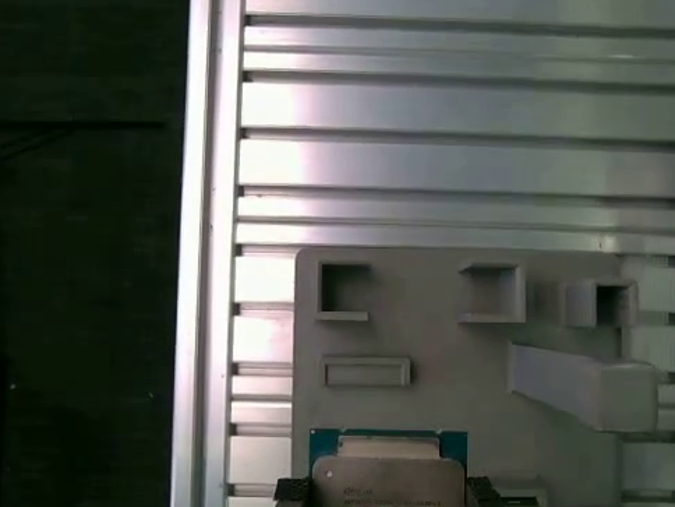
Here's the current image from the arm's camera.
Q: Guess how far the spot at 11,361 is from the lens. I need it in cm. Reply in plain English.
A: Its depth is about 120.1 centimetres.
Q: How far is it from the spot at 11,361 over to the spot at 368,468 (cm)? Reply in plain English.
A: Roughly 128.3 centimetres in a straight line.
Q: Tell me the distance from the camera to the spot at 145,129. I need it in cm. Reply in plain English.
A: Depth: 125.1 centimetres.
